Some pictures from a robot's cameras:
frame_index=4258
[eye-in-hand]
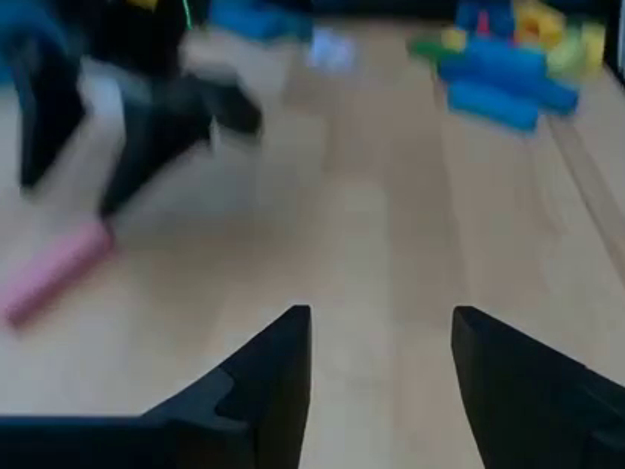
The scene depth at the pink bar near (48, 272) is 27 cm.
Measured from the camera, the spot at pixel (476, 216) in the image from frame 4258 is 33 cm away.
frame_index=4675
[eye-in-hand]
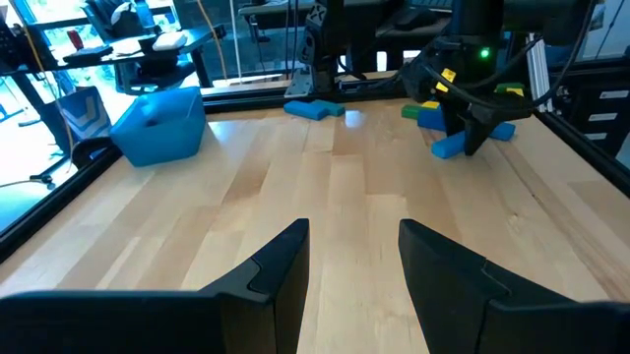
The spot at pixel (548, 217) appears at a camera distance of 33 cm.
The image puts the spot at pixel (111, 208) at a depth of 44 cm.
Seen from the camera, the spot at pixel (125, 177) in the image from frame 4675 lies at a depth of 50 cm.
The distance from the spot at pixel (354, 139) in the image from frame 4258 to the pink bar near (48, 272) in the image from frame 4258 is 24 cm.
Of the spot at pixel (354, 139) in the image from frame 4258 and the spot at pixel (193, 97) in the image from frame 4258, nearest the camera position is the spot at pixel (193, 97) in the image from frame 4258.
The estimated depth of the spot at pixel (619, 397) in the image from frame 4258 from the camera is 6 cm.
